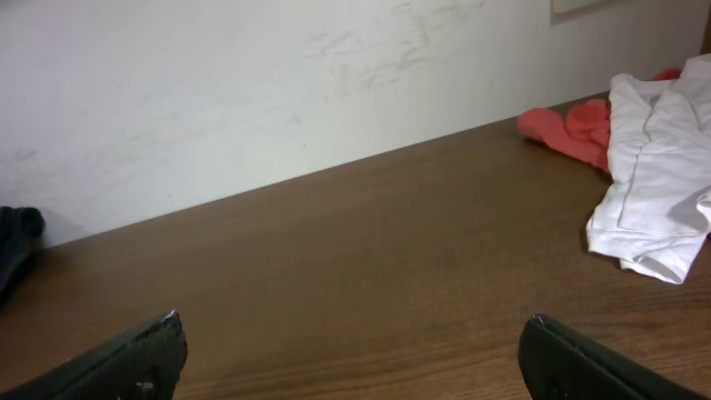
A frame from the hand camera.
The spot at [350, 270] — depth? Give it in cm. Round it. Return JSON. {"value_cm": 38}
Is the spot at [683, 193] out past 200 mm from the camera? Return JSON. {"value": true}
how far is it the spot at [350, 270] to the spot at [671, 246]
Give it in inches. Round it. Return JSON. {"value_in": 11}
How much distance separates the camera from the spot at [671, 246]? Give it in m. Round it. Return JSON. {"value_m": 0.29}
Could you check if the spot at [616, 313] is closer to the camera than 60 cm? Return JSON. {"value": true}
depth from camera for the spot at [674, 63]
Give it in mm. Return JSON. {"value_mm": 595}
